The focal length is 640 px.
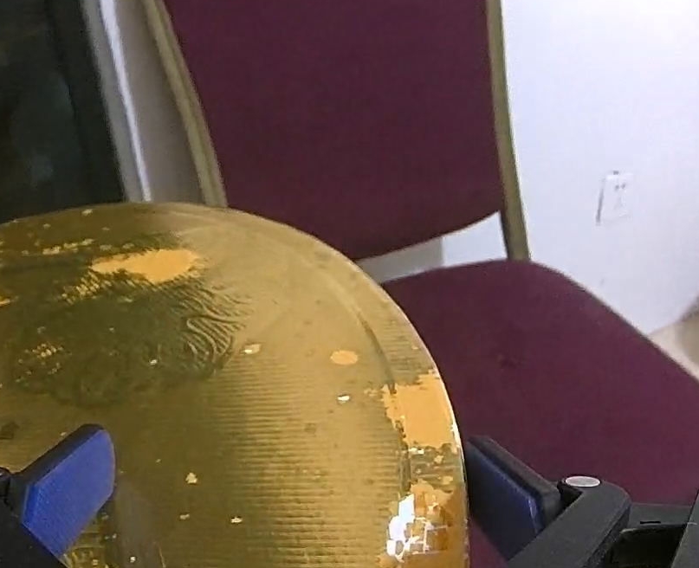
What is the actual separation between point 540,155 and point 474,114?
24.9cm

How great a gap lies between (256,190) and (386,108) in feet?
0.517

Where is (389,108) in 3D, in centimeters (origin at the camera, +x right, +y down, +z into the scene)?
(4.3, -18.0, 64.9)

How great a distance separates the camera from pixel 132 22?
597mm

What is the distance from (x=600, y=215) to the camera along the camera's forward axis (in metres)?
0.996

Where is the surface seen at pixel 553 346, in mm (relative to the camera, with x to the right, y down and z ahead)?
(195, 58, 595)

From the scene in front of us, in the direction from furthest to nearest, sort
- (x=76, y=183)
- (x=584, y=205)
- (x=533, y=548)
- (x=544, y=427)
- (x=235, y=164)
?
(x=584, y=205), (x=76, y=183), (x=235, y=164), (x=544, y=427), (x=533, y=548)

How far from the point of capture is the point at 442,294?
2.219 ft

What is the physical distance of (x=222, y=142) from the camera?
613 mm

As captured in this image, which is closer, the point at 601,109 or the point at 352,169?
the point at 352,169

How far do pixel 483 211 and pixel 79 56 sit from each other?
1.680 feet

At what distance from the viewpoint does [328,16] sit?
60.0 centimetres

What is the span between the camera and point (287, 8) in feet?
1.924

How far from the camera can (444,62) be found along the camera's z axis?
648 millimetres

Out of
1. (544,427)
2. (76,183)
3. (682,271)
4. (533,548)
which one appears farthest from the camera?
(682,271)

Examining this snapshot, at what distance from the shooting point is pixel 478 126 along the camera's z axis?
683 mm

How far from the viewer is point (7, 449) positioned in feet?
0.479

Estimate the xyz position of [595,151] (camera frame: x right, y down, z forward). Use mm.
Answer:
(374, -202, 919)

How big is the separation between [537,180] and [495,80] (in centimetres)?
27.2

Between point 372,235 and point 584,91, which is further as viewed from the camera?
point 584,91

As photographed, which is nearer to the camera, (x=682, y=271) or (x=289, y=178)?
(x=289, y=178)

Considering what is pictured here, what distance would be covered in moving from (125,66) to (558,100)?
0.568 meters

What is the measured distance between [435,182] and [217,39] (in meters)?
0.272
